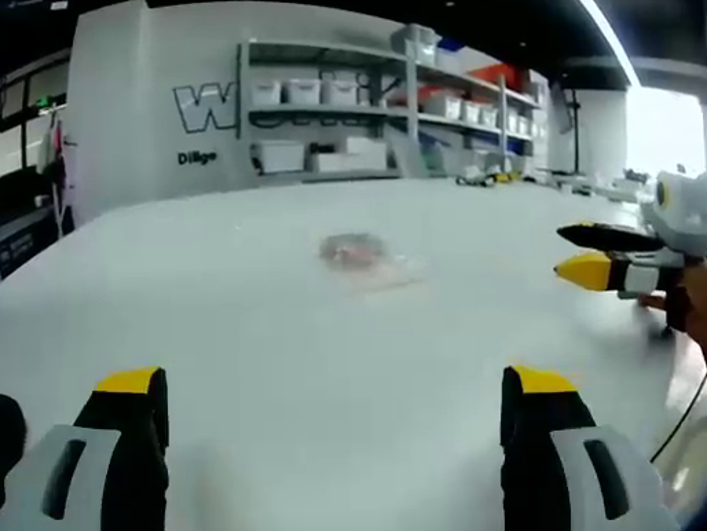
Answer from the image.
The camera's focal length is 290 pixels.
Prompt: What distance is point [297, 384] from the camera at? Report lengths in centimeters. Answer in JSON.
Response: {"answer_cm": 16.7}

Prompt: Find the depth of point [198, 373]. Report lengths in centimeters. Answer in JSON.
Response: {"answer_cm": 16.6}

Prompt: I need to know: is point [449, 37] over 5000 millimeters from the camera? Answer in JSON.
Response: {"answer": false}

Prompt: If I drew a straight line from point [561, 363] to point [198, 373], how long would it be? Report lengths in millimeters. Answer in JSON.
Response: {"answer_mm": 254}

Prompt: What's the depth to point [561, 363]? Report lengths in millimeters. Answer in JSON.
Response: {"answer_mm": 166}

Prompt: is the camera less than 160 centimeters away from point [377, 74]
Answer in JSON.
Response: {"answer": false}

